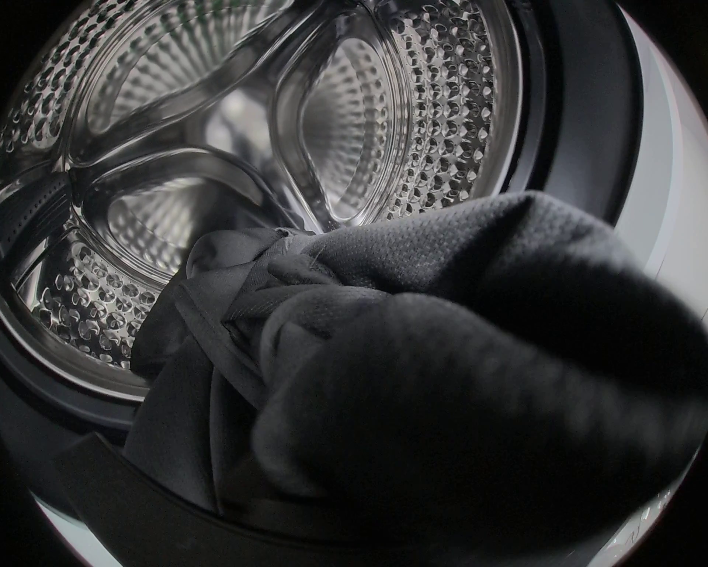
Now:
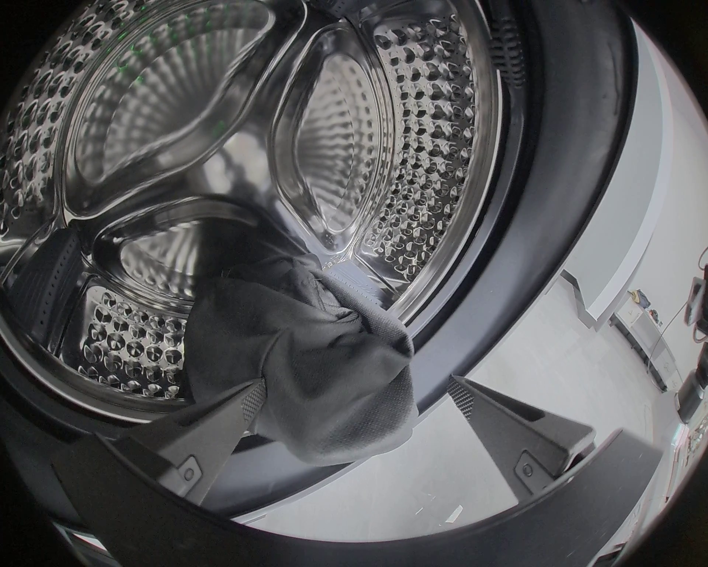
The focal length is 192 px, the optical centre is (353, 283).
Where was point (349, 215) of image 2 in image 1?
[355, 206]
